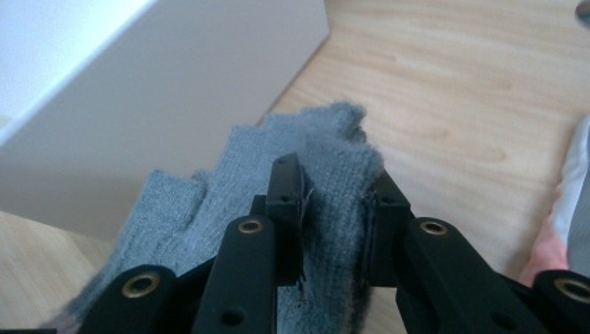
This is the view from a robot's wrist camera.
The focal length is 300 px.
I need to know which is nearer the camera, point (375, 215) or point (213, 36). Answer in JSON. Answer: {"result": "point (375, 215)"}
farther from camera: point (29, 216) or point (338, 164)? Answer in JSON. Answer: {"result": "point (29, 216)"}
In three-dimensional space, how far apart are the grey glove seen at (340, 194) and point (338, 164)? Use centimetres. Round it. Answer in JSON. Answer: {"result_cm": 1}
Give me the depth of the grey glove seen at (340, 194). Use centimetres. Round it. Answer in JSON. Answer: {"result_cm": 9}
